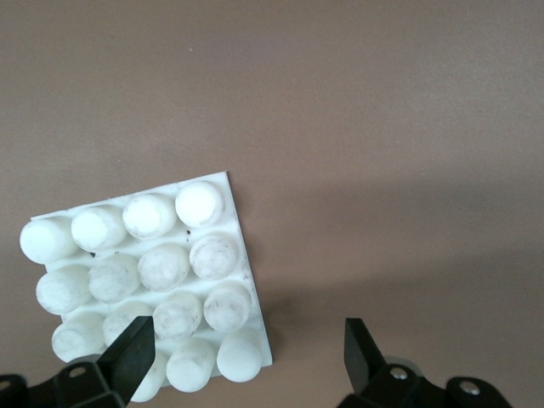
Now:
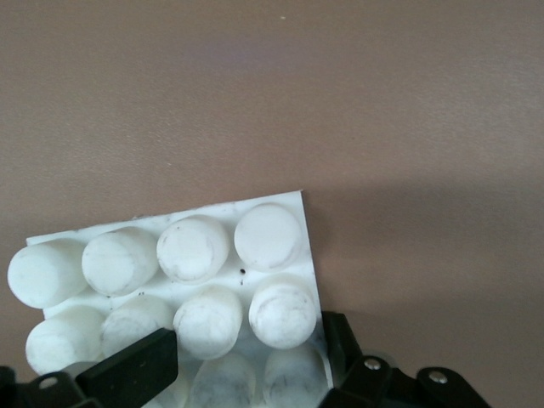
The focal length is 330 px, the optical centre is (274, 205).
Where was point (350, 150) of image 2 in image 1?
[259, 138]
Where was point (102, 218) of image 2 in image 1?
[76, 205]
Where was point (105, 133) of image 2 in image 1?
[73, 139]
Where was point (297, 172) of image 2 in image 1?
[220, 158]
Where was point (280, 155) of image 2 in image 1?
[206, 146]
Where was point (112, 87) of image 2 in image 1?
[75, 104]
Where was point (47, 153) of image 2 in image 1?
[29, 158]
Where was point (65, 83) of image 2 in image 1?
[39, 103]
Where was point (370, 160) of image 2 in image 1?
[274, 144]
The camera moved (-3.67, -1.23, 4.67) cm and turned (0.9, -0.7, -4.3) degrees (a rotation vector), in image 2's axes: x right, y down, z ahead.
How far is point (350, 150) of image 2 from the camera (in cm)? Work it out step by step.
Same point in image 1: (259, 138)
Lens distortion: small
Without the rotation = (259, 138) rotated by (-0.9, 0.7, 4.3) degrees = (268, 143)
Disparity in x = 268 − 350 = -82 px
Pixels from centre = 268 − 274 = -6 px
Depth = (focal length × move right − pixels from centre × move ahead) ÷ disparity = (330 × (-3.67) − (-6) × 4.67) ÷ (-82) = (-1211.1 − (-28.02)) ÷ (-82) = -1183.08 ÷ (-82) = 14.4 cm
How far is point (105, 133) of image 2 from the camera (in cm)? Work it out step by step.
Same point in image 1: (73, 139)
Lens distortion: small
Without the rotation = (73, 139) rotated by (-0.9, 0.7, 4.3) degrees = (84, 130)
Disparity in x = 84 − 105 = -21 px
Pixels from centre = 84 − 274 = -190 px
Depth = (focal length × move right − pixels from centre × move ahead) ÷ disparity = (330 × (-3.67) − (-190) × 4.67) ÷ (-21) = (-1211.1 − (-887.3)) ÷ (-21) = -323.8 ÷ (-21) = 15.4 cm
